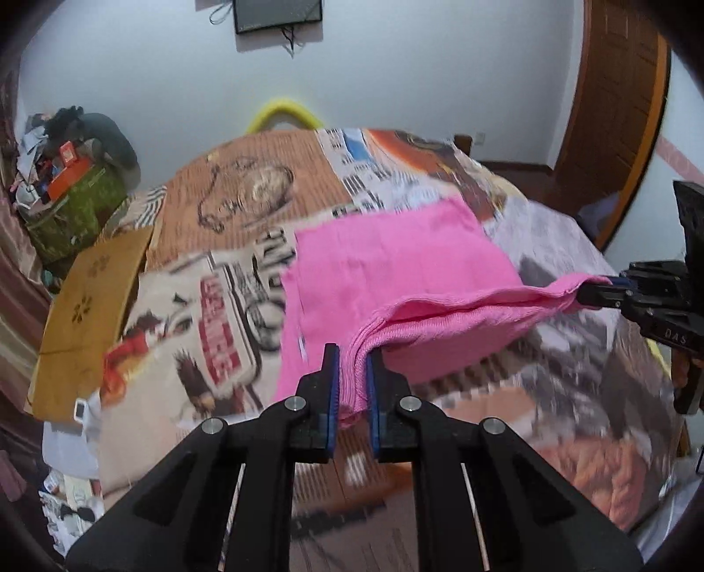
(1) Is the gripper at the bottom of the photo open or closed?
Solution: closed on some fabric
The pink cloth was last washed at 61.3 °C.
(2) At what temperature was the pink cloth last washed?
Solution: The pink cloth was last washed at 61.3 °C.
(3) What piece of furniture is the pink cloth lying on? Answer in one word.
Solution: bed
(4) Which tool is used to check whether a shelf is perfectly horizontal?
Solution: a spirit level
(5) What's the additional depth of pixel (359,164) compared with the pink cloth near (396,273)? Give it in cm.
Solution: 26.6 centimeters
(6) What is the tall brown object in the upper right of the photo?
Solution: a wooden door
